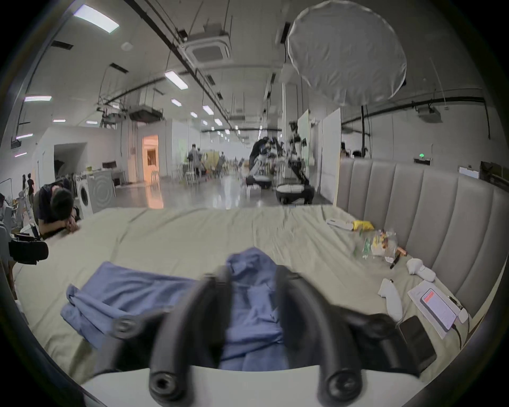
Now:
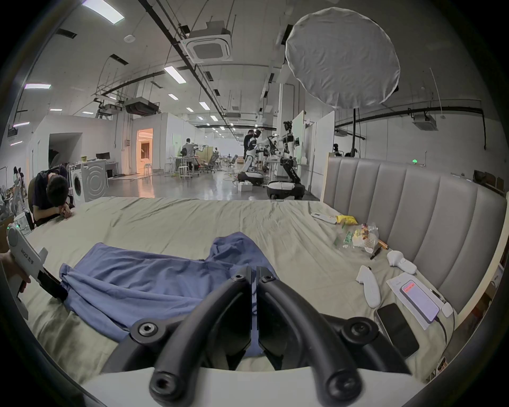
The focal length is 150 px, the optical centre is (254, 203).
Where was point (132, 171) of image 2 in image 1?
[139, 179]
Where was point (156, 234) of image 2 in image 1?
[165, 251]
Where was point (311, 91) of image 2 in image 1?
[317, 88]
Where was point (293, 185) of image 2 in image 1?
[302, 187]
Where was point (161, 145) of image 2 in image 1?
[167, 151]
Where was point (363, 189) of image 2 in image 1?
[379, 192]
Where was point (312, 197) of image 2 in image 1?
[323, 199]
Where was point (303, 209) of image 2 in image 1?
[318, 215]
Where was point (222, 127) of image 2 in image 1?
[227, 131]
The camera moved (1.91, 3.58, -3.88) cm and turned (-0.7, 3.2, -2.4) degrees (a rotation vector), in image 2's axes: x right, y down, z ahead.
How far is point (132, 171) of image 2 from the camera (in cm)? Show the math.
Match in image 1: (139, 179)
Lens distortion: too large to triangulate
Estimated depth ~ 569.3 cm
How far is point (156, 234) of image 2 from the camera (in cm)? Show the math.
Match in image 1: (165, 251)
Lens distortion: too large to triangulate
Estimated depth ~ 49.7 cm
